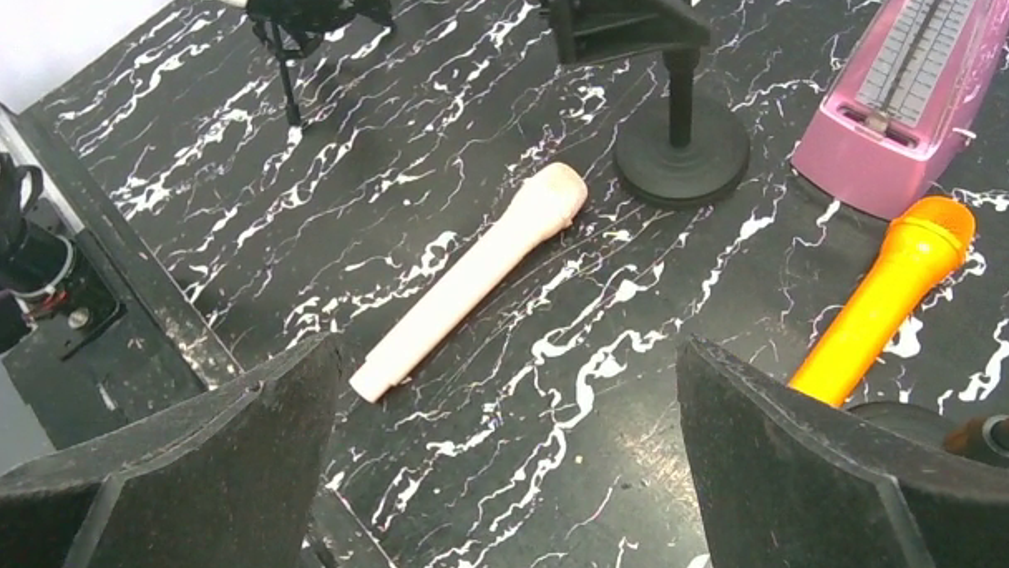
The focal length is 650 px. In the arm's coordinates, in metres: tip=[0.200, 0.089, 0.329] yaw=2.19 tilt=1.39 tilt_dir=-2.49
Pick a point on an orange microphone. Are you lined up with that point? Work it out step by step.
Orange microphone: at (926, 241)
Spot straight below the gripper: (605, 535)
Gap right in the image ~ 0.223 m
Gap up in the image ~ 0.164 m
Image right, in the arm's axes = (cos(yaw), sin(yaw)) = (cos(2.19), sin(2.19)) = (-0.580, 0.814)
Image up, in the arm's axes = (-sin(yaw), cos(yaw)) = (-0.814, -0.580)
Move = gap right * image right + gap up * image up = 0.223 * (-0.580, 0.814) + 0.164 * (-0.814, -0.580) = (-0.263, 0.086) m
Target = tip + move = (0.200, 0.089) + (-0.263, 0.086) = (-0.063, 0.175) m
Length of the move = sqrt((-0.263)**2 + 0.086**2) = 0.277 m
Lined up (within 0.02 m)? 0.277 >= 0.02, so no
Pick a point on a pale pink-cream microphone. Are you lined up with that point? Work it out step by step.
Pale pink-cream microphone: at (541, 208)
Spot straight below the gripper: (605, 535)
Gap right in the image ~ -0.030 m
Gap up in the image ~ 0.227 m
Image right, in the arm's axes = (cos(yaw), sin(yaw)) = (cos(2.19), sin(2.19)) = (-0.580, 0.814)
Image up, in the arm's axes = (-sin(yaw), cos(yaw)) = (-0.814, -0.580)
Move = gap right * image right + gap up * image up = -0.030 * (-0.580, 0.814) + 0.227 * (-0.814, -0.580) = (-0.167, -0.156) m
Target = tip + move = (0.200, 0.089) + (-0.167, -0.156) = (0.033, -0.067) m
Length of the move = sqrt((-0.167)**2 + (-0.156)**2) = 0.229 m
Lined up (within 0.02 m)? 0.229 >= 0.02, so no
